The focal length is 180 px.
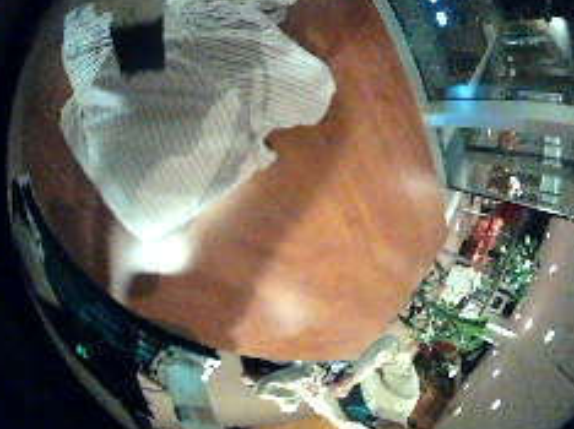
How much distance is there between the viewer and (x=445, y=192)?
927mm

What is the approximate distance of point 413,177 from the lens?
13.42 inches

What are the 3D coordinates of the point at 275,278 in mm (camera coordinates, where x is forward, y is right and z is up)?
(290, -19, -98)

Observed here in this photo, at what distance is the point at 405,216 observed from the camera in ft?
1.235

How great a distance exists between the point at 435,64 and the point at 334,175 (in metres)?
0.833

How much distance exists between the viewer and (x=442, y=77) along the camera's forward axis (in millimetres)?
468

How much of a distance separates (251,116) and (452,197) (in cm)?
150.3

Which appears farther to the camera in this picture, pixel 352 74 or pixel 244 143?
pixel 352 74

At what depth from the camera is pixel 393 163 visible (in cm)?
30.0

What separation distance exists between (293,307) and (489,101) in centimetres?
96.1

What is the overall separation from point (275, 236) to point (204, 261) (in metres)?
0.098

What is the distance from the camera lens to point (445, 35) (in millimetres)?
309

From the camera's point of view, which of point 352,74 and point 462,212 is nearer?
point 352,74

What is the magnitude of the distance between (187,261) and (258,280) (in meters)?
0.103

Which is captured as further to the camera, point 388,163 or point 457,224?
point 457,224

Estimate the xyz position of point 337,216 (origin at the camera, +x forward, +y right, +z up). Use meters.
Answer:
(0.292, 0.079, -0.006)

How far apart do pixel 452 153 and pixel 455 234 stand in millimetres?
2823

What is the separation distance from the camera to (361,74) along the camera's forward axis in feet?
0.685

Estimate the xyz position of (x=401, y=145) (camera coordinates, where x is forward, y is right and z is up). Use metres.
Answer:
(0.292, 0.219, 0.128)

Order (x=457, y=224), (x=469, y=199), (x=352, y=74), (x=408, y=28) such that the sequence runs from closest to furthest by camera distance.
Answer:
1. (x=352, y=74)
2. (x=408, y=28)
3. (x=457, y=224)
4. (x=469, y=199)

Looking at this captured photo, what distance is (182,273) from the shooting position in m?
0.233

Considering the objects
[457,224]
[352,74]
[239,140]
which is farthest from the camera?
[457,224]

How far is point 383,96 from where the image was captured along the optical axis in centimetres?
23.7
